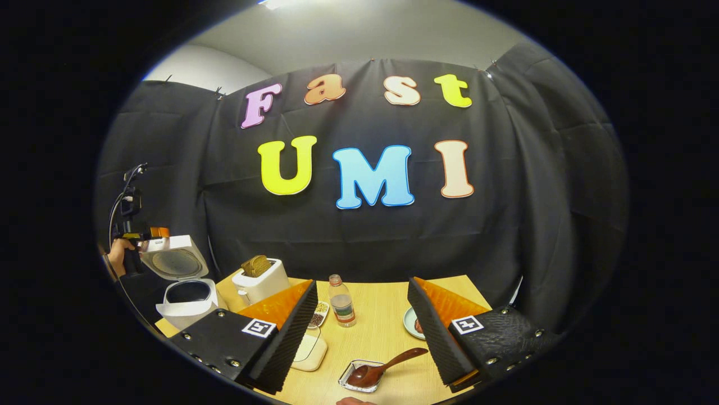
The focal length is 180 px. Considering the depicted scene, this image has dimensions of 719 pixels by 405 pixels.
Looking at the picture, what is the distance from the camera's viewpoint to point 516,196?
670 millimetres

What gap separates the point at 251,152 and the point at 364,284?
91.9 centimetres

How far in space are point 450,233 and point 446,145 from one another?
0.455m

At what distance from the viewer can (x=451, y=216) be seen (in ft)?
2.416

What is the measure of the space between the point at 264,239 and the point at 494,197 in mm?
1175

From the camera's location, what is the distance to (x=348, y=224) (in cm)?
78.7

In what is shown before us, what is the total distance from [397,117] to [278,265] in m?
0.877

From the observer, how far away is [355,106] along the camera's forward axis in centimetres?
75.5

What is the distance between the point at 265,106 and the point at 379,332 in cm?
126.8

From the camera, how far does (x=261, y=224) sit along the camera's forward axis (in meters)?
0.820

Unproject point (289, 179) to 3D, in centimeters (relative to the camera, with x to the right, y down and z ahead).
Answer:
(-33.9, -14.4, 79.6)

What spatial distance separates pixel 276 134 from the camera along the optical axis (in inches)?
30.97

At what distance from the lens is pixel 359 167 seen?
0.766 metres

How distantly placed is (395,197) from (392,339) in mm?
607

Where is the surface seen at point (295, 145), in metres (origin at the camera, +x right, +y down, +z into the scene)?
(-0.316, -0.327, 0.783)

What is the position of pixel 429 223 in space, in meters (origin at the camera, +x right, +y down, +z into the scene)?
(0.301, 0.083, 0.750)

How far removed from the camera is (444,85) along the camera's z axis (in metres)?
0.712

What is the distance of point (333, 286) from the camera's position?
40.3cm
